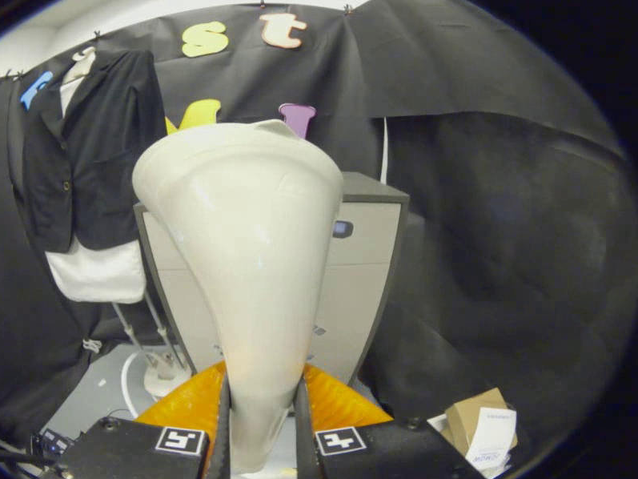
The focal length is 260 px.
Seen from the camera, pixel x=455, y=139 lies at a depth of 606 millimetres.
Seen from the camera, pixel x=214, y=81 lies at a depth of 756 millimetres.
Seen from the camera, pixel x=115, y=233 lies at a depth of 457 millimetres.
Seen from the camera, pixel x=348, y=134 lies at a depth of 990 millimetres.
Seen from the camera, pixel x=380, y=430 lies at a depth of 61 millimetres.
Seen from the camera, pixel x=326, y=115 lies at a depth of 956 millimetres.
